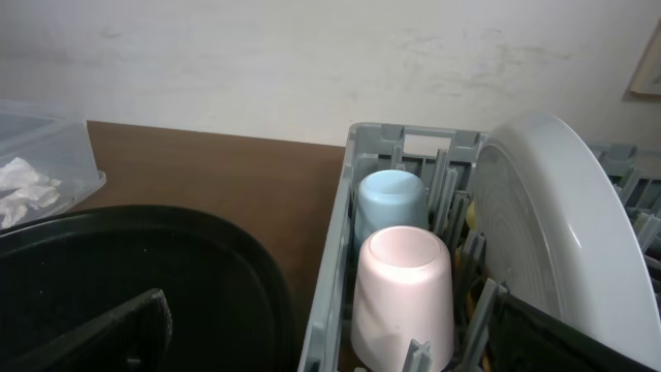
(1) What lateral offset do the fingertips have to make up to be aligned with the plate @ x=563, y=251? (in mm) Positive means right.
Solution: 83
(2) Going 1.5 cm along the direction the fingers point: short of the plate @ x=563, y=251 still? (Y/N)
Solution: Y.
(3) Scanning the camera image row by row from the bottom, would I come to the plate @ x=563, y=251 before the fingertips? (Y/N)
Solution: N.
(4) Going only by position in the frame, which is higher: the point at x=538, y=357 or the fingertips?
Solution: The fingertips.
